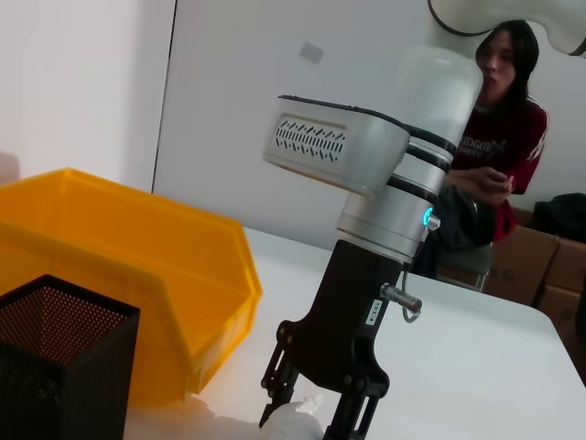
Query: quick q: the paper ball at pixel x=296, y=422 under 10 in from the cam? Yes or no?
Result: No
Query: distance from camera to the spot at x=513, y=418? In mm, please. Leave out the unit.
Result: 518
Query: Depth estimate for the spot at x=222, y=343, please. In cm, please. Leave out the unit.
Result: 44.2
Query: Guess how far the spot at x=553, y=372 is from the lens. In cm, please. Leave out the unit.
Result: 61.5
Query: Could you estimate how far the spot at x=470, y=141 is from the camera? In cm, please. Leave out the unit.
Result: 187.8
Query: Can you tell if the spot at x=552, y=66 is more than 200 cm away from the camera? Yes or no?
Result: Yes
